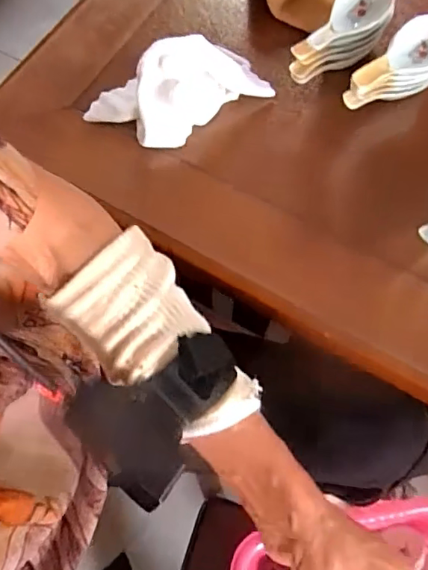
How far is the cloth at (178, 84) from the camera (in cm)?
45.2
